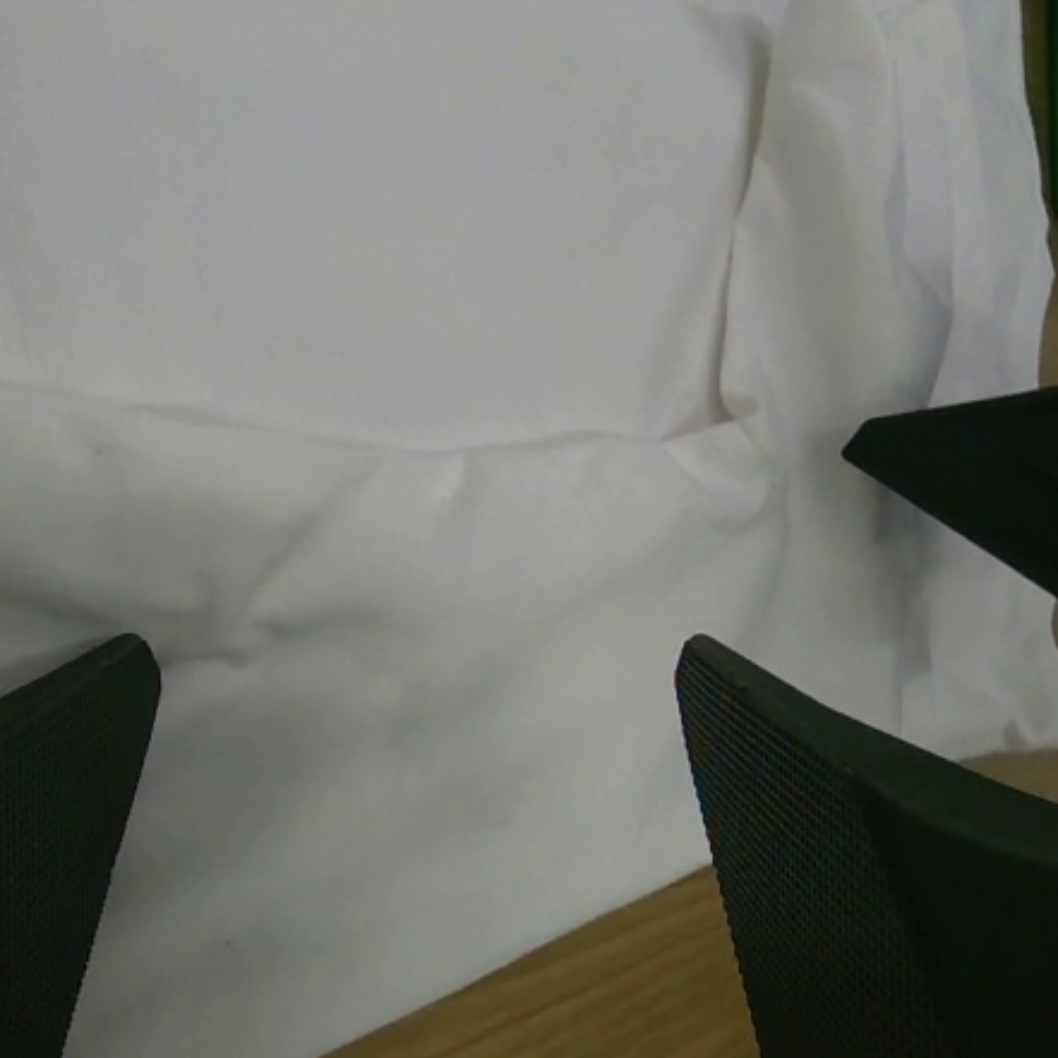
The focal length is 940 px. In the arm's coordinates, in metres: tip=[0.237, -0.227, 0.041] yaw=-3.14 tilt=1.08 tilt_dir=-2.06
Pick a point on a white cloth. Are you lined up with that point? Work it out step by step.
White cloth: pixel (397, 339)
Spot straight below the gripper: (306, 649)
Offset right in the image ≈ 0.020 m
Offset up in the image ≈ 0.059 m
Image right, in the arm's axes = (cos(yaw), sin(yaw)) = (cos(-3.14), sin(-3.14)) = (-1.000, -0.002)
Image up, in the arm's axes = (-sin(yaw), cos(yaw)) = (0.002, -1.000)
Move = offset right * image right + offset up * image up = 0.020 * (-1.000, -0.002) + 0.059 * (0.002, -1.000) = (-0.020, -0.059) m
Target = tip + move = (0.237, -0.227) + (-0.020, -0.059) = (0.217, -0.286) m
Distance to move = sqrt((-0.020)^2 + (-0.059)^2) = 0.062 m
Lined up (within 0.02 m)? 0.062 >= 0.02, so no
